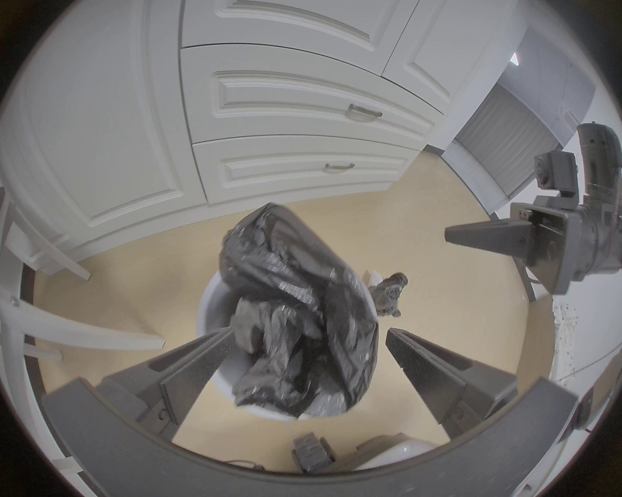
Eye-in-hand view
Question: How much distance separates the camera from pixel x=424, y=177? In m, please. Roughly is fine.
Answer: Roughly 1.08 m.

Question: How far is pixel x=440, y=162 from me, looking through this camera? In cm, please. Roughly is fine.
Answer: 150 cm from the camera.

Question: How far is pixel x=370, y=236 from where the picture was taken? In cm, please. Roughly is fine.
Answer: It's roughly 61 cm from the lens.

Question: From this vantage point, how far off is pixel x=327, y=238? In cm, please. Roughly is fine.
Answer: Maybe 56 cm.

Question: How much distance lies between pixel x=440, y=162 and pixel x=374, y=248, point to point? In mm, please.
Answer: Straight line: 1862 mm.

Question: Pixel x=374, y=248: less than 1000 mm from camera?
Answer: yes

